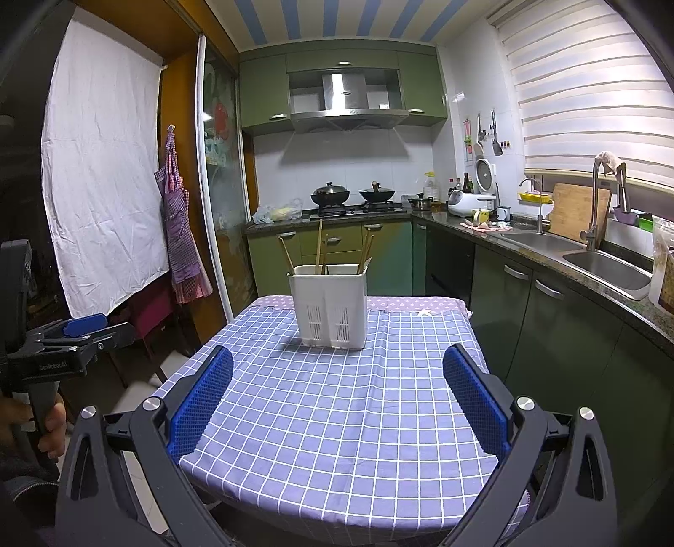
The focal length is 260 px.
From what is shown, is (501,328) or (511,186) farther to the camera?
(511,186)

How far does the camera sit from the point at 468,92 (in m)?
1.48

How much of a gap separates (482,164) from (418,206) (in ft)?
2.28

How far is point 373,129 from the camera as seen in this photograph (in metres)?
2.16

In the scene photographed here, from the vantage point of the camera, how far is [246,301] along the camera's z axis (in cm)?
186.3

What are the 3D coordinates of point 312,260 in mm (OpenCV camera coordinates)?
(-168, -135, 1999)

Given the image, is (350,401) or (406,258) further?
(406,258)

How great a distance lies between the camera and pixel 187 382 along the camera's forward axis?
8.1cm

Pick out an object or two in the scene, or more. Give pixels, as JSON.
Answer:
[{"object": "double sink", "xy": [590, 257]}, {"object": "chopsticks", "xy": [318, 254]}]

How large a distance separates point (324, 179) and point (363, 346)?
2086mm

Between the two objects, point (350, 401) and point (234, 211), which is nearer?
point (350, 401)

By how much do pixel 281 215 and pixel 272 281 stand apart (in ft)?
1.81

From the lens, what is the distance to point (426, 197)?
208.6cm

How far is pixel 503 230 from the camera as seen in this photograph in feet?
3.52

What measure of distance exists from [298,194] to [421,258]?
1263 mm

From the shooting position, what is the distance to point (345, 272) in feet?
1.66

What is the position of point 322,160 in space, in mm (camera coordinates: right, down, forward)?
(-116, -1097, 2236)

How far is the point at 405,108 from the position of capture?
1.76 m
